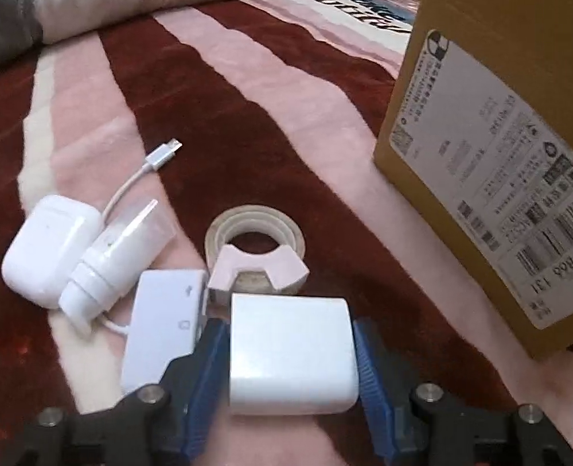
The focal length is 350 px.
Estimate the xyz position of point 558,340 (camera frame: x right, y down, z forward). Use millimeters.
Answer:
(124, 49, 119)

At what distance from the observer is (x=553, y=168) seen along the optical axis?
10.0 centimetres

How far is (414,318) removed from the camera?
14.3 cm

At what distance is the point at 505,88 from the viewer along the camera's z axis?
4.09 inches

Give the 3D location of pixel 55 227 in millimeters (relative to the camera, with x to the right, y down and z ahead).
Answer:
(-104, -3, 134)

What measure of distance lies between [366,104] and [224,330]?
0.183 meters

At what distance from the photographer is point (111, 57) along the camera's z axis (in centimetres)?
27.9

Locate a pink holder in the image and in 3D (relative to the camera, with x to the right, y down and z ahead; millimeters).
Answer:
(260, 275), at (-10, 16, 134)

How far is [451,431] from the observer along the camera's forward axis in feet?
0.208

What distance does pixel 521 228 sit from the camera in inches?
4.89

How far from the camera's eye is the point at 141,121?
201 mm

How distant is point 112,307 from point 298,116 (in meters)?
0.155

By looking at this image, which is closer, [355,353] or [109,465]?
[109,465]

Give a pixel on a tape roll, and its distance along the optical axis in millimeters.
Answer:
(255, 237), 156 millimeters

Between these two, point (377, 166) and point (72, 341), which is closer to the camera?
point (72, 341)

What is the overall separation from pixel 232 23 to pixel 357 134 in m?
0.244

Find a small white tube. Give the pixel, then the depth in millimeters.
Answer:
[119,255], 129 millimeters

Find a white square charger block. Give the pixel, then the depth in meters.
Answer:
[294, 355], 0.110 meters

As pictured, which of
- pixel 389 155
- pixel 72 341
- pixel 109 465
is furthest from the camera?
pixel 389 155

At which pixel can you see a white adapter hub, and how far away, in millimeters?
[162,335], 117 millimeters

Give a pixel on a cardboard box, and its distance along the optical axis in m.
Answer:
[549,123], 0.093 m

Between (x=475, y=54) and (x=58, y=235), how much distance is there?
18.8 cm

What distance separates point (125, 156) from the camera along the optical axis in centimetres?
18.1
